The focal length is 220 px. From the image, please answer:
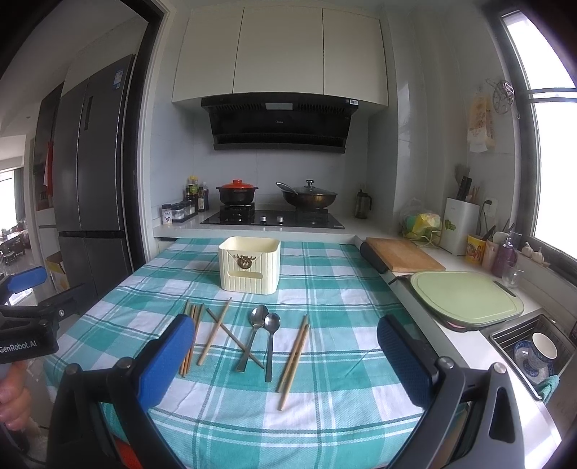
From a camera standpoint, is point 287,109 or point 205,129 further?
point 205,129

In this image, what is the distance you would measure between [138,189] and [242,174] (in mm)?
773

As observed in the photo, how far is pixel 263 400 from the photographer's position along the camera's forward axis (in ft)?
0.945

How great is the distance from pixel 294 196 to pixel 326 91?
2.069 ft

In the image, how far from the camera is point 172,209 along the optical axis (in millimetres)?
1111

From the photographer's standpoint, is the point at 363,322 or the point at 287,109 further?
the point at 287,109

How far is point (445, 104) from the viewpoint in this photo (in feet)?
2.312

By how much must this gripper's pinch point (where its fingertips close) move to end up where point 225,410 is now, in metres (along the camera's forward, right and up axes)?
(0.132, -0.090, -0.206)

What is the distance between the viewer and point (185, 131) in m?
1.252

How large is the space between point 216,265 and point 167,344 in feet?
2.348

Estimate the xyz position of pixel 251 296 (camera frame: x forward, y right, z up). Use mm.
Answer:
(596, -90, -128)

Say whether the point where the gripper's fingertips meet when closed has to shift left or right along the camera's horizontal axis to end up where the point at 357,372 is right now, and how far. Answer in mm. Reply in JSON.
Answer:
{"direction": "right", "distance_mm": 133}

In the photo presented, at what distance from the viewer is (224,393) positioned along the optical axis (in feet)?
0.965

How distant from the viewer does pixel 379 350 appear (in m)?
0.395

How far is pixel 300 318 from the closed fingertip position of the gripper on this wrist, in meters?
0.406

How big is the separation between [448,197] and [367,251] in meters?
0.555

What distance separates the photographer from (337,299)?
58.8 cm

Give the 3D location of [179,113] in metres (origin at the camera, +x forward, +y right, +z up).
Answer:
(1.100, -0.671, 0.870)

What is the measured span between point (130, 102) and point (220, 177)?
0.862 metres

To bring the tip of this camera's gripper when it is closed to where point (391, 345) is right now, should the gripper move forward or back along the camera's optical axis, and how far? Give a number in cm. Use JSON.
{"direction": "back", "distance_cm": 3.5}

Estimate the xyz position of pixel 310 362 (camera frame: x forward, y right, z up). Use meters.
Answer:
(0.378, 0.049, -0.211)

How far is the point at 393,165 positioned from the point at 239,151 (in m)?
1.024

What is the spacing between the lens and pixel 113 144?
81.2 cm

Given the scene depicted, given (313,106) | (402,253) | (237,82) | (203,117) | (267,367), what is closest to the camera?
(267,367)

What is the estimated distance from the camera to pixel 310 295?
61.0 cm

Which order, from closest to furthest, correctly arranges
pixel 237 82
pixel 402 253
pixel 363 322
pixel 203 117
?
pixel 363 322 → pixel 402 253 → pixel 237 82 → pixel 203 117

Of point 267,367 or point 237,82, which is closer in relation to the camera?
point 267,367
